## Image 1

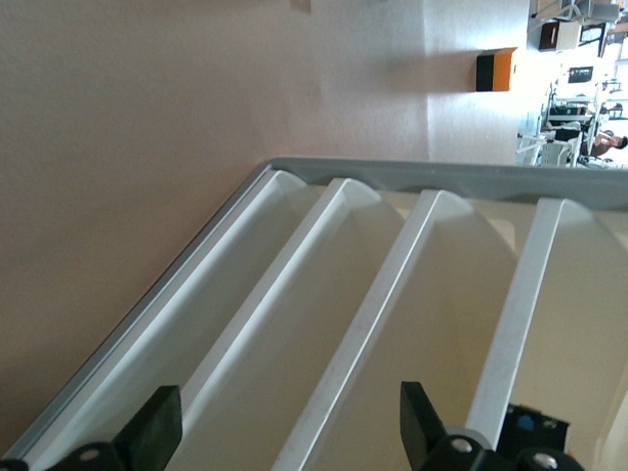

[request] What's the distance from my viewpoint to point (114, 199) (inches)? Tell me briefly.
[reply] Looks like 9 inches.
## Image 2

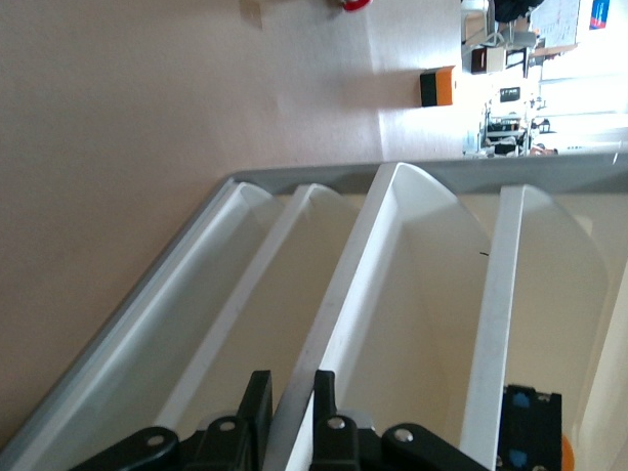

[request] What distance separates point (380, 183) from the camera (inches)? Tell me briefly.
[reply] About 9 inches from the camera.
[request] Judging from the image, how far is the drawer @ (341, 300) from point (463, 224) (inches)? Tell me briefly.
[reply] Best guess: 4 inches.
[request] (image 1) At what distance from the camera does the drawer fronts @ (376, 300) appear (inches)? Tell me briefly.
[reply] Maybe 8 inches.
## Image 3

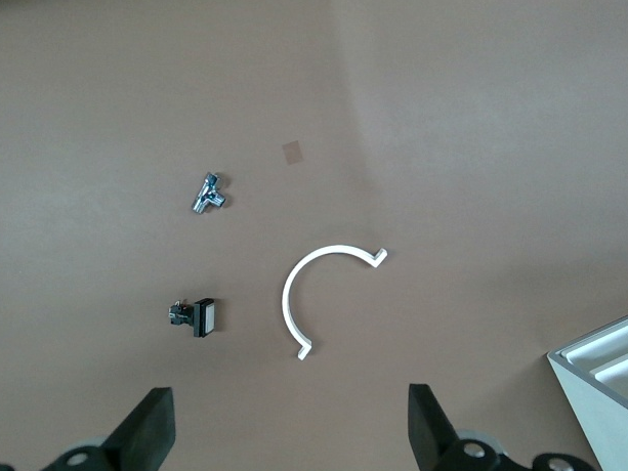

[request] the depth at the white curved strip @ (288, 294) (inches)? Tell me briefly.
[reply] About 23 inches.
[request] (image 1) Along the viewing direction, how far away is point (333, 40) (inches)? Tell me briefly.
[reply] 16 inches, roughly.
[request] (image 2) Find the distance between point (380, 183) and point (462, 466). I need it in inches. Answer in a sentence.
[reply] They're about 7 inches apart.
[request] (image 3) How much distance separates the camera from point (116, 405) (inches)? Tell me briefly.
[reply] Roughly 24 inches.
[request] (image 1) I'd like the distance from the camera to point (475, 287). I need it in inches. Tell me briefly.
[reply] About 9 inches.
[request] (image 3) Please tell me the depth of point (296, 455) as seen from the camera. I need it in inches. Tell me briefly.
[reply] 24 inches.
